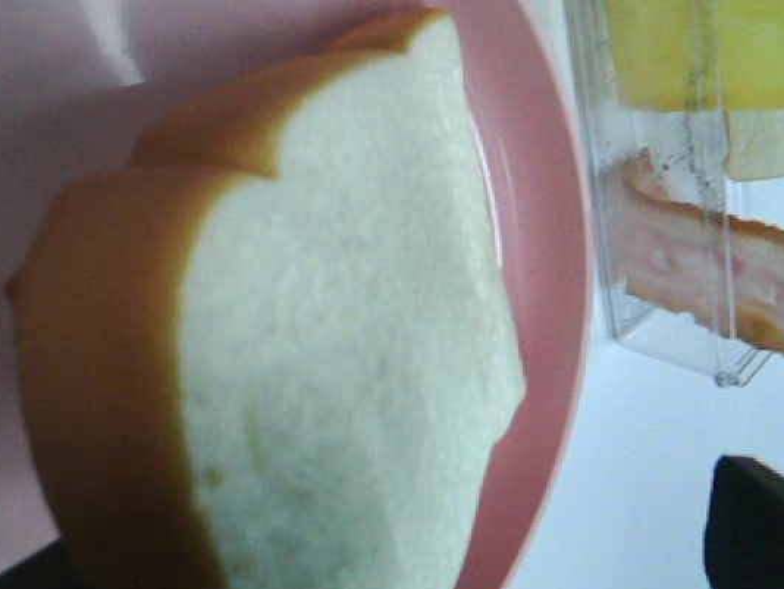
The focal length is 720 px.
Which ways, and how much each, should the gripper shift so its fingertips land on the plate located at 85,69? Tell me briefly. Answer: 6.6 cm to the left, 6.8 cm up and 3.8 cm forward in the hand's frame.
